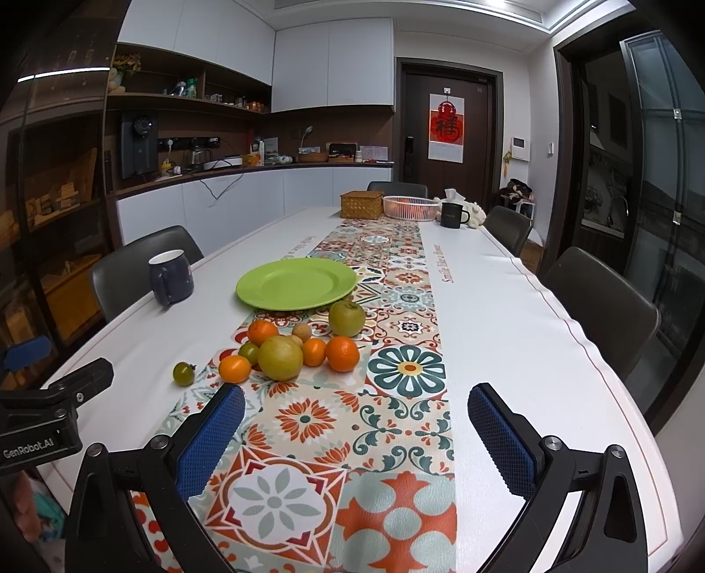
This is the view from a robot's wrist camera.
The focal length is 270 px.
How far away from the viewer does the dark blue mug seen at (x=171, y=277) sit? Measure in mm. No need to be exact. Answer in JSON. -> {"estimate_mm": 412}
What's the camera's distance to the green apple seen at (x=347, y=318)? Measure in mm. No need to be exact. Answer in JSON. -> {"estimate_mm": 339}
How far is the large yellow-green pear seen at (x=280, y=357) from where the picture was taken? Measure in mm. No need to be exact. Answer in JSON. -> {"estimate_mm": 269}
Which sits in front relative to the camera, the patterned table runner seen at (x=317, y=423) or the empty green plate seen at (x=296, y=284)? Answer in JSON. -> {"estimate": "patterned table runner"}
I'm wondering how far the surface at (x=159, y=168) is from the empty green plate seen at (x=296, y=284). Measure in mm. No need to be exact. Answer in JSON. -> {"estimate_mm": 1489}
